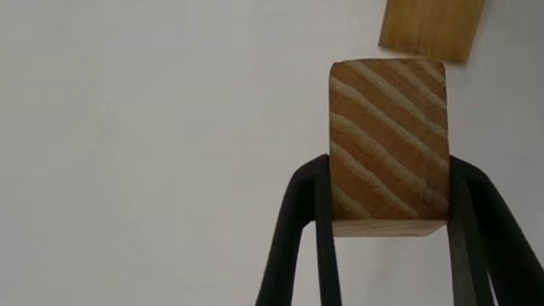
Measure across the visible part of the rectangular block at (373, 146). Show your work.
Actual size ≈ 2.5 cm
Edges: (329, 146), (448, 146)
Size in the image = 448 - 329 = 119 px
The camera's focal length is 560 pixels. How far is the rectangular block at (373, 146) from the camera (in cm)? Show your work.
Distance = focal length * actual size / size in the image = 560 * 2.5 / 119 = 11.8 cm
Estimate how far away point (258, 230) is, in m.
0.287
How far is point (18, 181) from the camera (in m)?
0.294
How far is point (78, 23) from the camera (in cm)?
24.2
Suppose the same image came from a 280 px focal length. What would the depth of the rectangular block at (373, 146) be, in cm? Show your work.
Distance = focal length * actual size / size in the image = 280 * 2.5 / 119 = 5.9 cm
